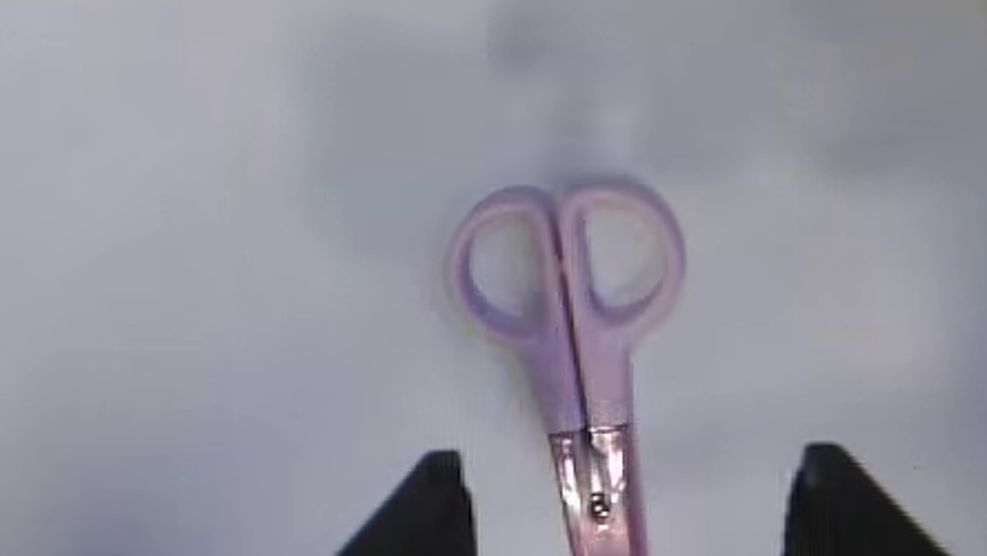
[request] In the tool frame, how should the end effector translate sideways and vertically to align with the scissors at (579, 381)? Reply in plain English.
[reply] Go 0.8 centimetres to the left and 5.9 centimetres down.
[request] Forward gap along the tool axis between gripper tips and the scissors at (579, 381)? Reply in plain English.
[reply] 11.7 centimetres more.
